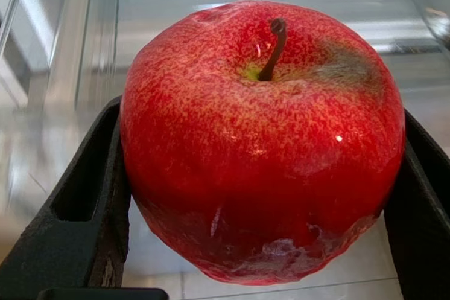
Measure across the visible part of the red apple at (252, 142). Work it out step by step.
True span ≈ 6.2 cm
Edge pixels: (122, 142), (403, 142)
Span in pixels = 403 - 122 = 281 px
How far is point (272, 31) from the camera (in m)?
0.098
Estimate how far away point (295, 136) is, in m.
0.074
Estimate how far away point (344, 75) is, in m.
0.086
